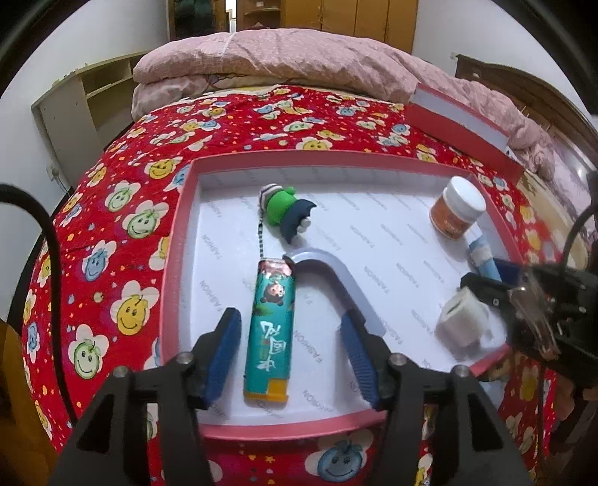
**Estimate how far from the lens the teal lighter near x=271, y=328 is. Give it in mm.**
Estimated at 115mm.

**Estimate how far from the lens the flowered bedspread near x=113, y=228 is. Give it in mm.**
Estimated at 153mm.

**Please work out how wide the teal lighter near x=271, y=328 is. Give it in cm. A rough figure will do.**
Around 2cm, I'd say.

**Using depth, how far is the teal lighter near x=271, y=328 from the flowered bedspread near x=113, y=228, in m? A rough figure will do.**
Approximately 0.16m.

